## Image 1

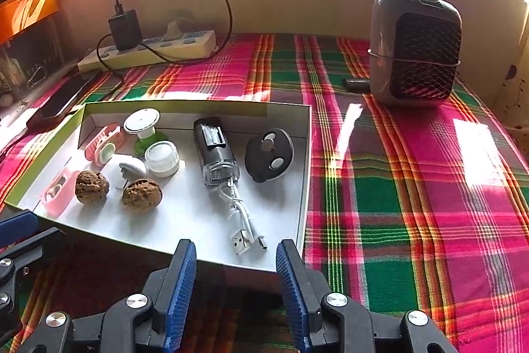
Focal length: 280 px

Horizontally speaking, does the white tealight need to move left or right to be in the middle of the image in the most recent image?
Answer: Right.
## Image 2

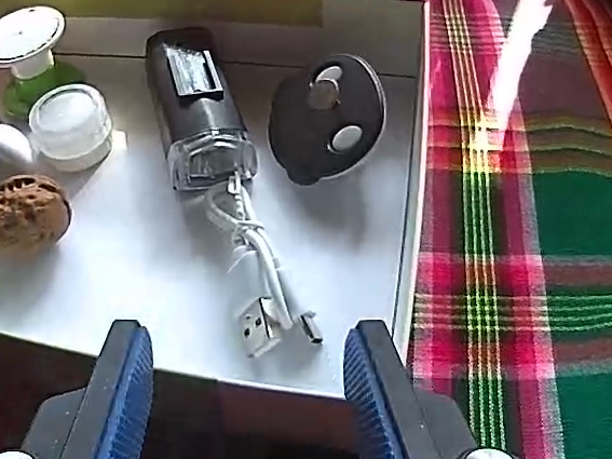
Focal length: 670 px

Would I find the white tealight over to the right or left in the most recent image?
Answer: Left.
